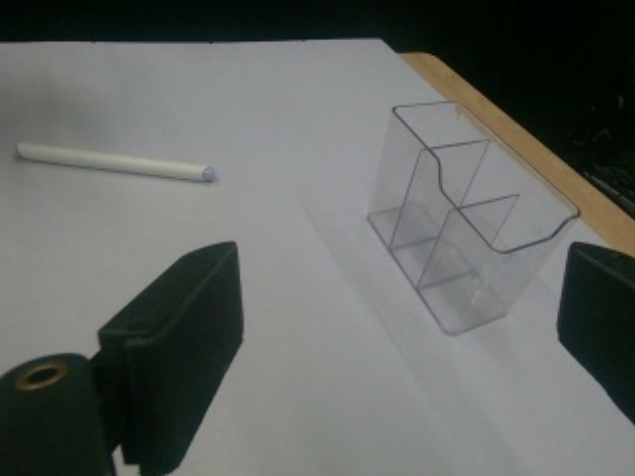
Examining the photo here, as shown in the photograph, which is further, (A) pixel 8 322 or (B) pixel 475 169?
(B) pixel 475 169

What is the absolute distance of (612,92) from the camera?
74.34 inches

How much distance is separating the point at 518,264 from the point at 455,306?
0.169 ft

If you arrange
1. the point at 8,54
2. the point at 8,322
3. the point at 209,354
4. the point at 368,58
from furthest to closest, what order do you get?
the point at 368,58
the point at 8,54
the point at 8,322
the point at 209,354

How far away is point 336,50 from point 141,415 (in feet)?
2.021

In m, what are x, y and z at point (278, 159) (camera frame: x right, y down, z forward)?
(-0.035, -0.073, 0.404)

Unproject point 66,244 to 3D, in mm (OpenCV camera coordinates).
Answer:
(-168, 5, 304)

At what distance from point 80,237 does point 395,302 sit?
0.223m

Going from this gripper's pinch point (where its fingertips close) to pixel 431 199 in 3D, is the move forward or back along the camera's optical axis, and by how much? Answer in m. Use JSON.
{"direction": "forward", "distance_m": 0.159}

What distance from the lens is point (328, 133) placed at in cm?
44.7

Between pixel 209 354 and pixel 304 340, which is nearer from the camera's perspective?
pixel 209 354

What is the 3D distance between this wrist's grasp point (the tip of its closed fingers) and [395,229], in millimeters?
214

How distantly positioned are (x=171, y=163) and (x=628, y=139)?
2400 mm

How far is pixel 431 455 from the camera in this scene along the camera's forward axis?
233 millimetres

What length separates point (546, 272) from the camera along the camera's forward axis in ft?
1.129

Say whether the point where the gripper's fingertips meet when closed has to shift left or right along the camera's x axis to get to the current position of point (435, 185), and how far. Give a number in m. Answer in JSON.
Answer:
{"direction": "right", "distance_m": 0.055}

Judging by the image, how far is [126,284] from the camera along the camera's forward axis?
0.942 ft

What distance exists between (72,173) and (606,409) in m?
0.421

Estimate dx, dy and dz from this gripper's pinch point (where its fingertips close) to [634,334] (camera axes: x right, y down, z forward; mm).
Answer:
(36, 10, -42)

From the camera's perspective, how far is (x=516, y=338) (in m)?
0.295

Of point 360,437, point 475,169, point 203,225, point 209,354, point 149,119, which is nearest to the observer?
point 209,354

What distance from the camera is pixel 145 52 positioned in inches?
20.16

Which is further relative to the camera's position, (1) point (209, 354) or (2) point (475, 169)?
(2) point (475, 169)

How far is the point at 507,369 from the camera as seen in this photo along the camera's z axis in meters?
0.277

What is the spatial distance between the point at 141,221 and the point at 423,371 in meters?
0.226

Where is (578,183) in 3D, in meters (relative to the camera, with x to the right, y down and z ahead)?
(0.306, -0.064, 0.479)

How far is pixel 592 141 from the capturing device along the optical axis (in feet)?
6.677
